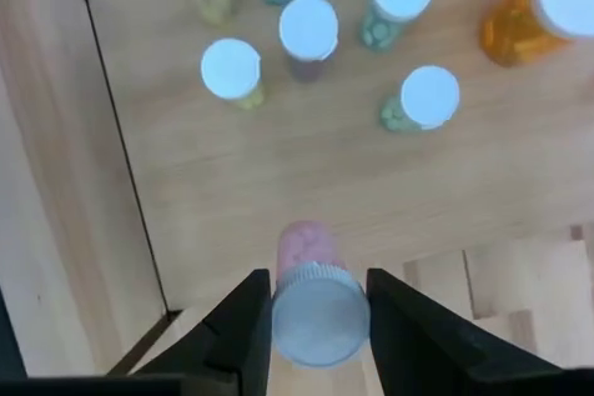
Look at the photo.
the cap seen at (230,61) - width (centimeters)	3
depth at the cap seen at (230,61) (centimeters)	18
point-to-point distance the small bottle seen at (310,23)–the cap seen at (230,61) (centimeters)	4
